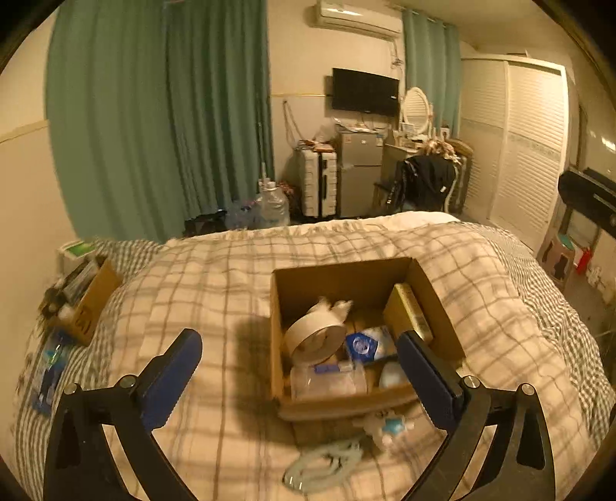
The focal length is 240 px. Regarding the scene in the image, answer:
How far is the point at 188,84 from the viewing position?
1.55 metres

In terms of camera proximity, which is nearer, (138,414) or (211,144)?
(138,414)

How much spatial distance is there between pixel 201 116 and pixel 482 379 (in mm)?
2451

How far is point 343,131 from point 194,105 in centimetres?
138.7

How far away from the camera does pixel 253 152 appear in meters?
2.08

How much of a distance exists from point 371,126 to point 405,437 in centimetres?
249.7

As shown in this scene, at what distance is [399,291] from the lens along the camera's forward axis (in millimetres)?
331

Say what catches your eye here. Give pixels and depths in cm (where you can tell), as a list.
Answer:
- bed (216, 269): 45.1 cm
- blue-labelled packet (362, 345): 31.9 cm
- pale coiled cable (323, 463)
- small white-and-blue toy (391, 426): 21.8 cm
- yellow carton (407, 312): 30.0 cm
- open cardboard box (435, 304): 27.9 cm

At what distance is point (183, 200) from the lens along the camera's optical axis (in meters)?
2.08

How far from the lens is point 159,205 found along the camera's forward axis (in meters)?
1.49

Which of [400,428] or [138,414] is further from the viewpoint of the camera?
[400,428]

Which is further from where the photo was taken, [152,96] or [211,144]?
[211,144]

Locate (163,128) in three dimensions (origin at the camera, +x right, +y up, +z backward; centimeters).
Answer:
(-114.9, 115.0, -153.2)

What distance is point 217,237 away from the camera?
0.74 m

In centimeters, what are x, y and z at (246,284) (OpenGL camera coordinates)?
(-9.4, -3.7, -41.6)

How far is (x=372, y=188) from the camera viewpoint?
2.04 m

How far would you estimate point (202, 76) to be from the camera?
1.54 metres

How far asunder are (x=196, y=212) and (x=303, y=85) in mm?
1642
